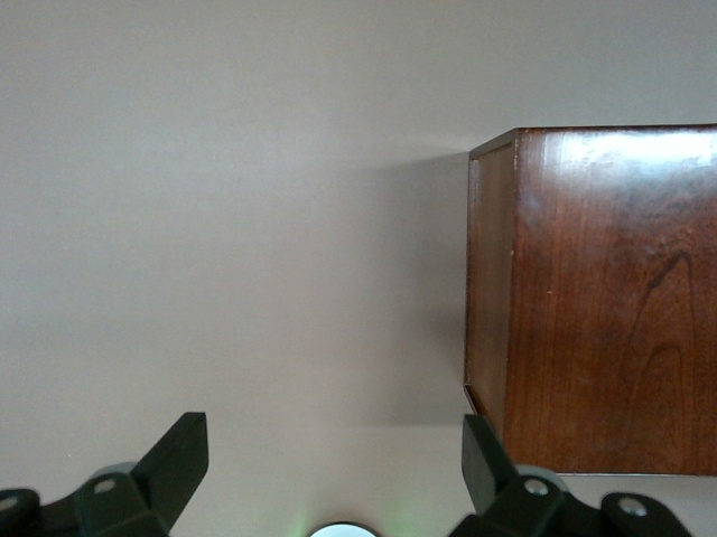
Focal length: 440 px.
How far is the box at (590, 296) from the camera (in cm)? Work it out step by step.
Real size ≈ 33.5 cm
Edges: (590, 128), (590, 471)
Size in pixels = 471 - 128 = 343 px
Distance from the camera = focal length × real size / size in pixels = 440 × 33.5 / 343 = 43.0 cm
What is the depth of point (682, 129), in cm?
37.8
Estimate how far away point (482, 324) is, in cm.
52.7
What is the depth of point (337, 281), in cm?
62.9
